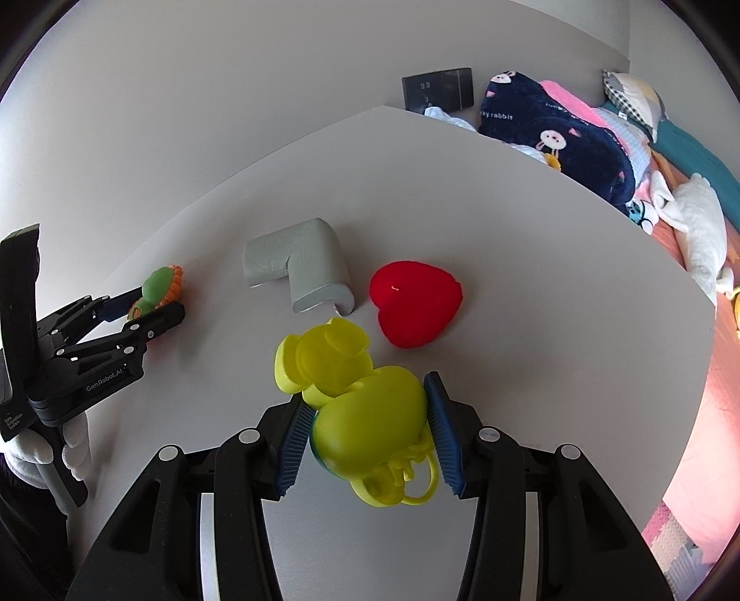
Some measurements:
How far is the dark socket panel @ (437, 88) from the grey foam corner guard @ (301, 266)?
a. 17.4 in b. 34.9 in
a
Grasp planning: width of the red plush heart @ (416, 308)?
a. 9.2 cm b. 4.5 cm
b
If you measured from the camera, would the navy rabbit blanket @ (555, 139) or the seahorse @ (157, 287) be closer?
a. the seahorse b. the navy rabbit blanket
a
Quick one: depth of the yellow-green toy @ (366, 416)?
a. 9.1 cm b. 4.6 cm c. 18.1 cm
a
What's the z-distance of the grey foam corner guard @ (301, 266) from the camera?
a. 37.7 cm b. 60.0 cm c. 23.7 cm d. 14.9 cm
d
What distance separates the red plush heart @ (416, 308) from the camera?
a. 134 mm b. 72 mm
a
